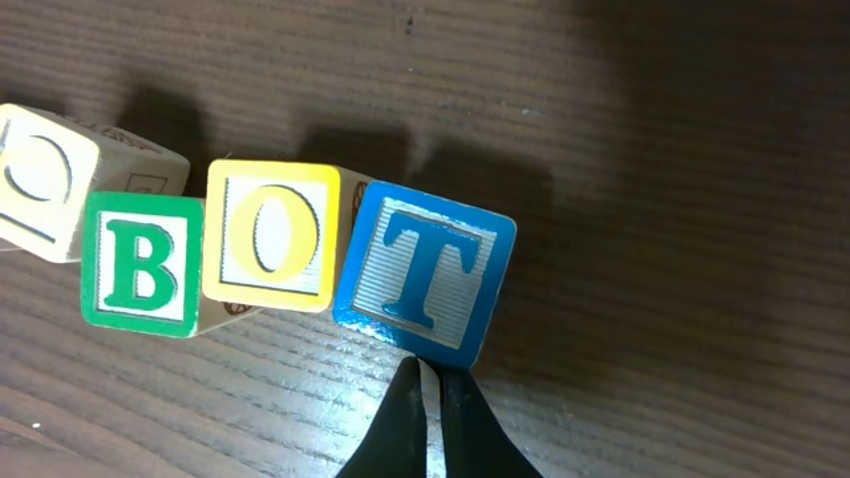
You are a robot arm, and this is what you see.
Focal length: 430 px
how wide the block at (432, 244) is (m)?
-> 0.030 m
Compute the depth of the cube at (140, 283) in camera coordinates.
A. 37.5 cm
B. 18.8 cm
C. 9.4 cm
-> C. 9.4 cm
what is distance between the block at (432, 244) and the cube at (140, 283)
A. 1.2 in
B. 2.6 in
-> B. 2.6 in
